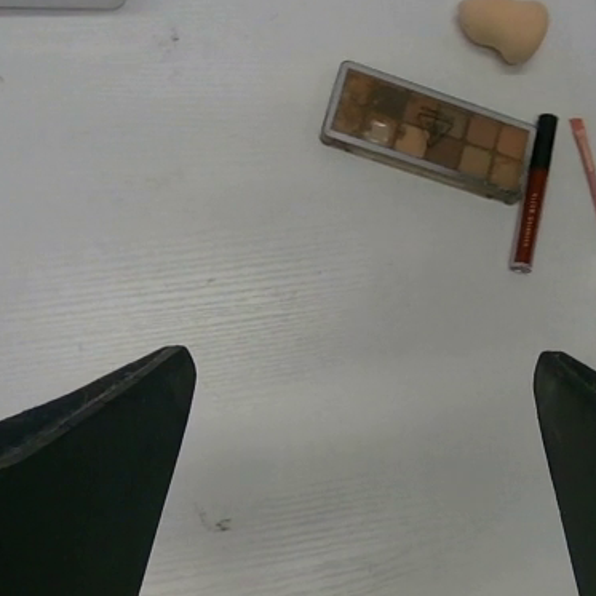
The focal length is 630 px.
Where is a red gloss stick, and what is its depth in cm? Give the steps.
Location: (529, 216)
Opposite edges: (519, 272), (549, 115)
Span in the image = sqrt((549 - 519)^2 + (272 - 115)^2) = 160 px
Actual span: about 10.3 cm
Depth = focal length * actual span / span in the image = 630 * 10.3 / 160 = 40.6 cm
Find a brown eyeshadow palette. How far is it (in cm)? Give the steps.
Location: (384, 119)
Opposite edges: (331, 100), (526, 165)
Span in the image = sqrt((526 - 331)^2 + (165 - 100)^2) = 206 px
Actual span: about 12.7 cm
Depth = focal length * actual span / span in the image = 630 * 12.7 / 206 = 38.8 cm
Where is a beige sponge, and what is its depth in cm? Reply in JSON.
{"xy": [508, 24], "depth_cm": 37.7}
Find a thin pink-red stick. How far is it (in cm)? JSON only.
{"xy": [579, 131], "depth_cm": 40.9}
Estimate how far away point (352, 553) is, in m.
0.34
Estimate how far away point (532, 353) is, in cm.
37.9
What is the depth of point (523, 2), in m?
0.38
